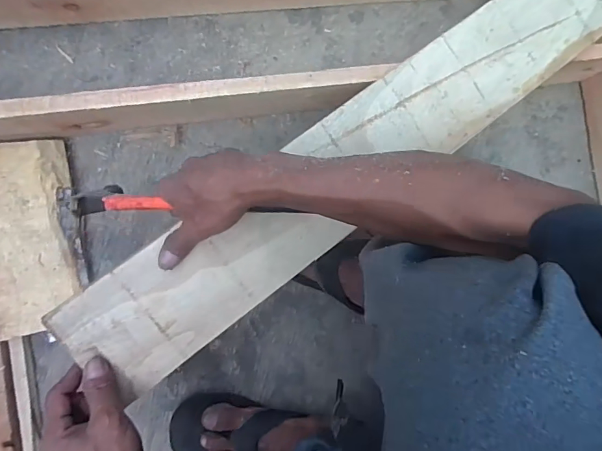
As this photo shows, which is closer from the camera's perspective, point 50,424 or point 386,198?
point 386,198

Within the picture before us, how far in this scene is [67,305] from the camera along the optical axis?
0.440 meters

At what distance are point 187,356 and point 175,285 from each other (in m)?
0.076

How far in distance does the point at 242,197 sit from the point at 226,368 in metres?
0.328

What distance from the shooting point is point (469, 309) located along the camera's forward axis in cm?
19.3

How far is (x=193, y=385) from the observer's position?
1.996 feet

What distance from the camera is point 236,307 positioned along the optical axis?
47.3 cm

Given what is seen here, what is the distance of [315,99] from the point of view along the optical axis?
1.959ft

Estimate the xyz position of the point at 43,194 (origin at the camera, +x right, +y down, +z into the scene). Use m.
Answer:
(-0.313, -0.042, 0.554)

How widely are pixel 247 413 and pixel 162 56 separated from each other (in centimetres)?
48.2

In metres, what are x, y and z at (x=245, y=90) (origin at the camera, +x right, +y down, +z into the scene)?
(-0.062, -0.155, 0.486)

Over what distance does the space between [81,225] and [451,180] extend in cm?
47.6

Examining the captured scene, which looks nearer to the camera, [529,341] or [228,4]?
[529,341]

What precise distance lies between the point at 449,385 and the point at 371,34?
55.7cm

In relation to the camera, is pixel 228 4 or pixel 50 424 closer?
pixel 50 424

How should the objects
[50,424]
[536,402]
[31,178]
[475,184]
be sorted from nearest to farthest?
[536,402]
[475,184]
[50,424]
[31,178]

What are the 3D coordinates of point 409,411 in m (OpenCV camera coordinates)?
(0.046, 0.077, 0.189)

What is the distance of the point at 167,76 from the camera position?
0.593 meters

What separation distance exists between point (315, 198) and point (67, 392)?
304mm

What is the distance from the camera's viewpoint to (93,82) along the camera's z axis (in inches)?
22.81

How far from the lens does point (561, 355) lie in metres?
0.169

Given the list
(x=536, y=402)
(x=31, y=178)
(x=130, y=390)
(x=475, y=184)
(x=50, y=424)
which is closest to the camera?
(x=536, y=402)

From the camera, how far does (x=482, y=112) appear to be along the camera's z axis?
0.483 metres
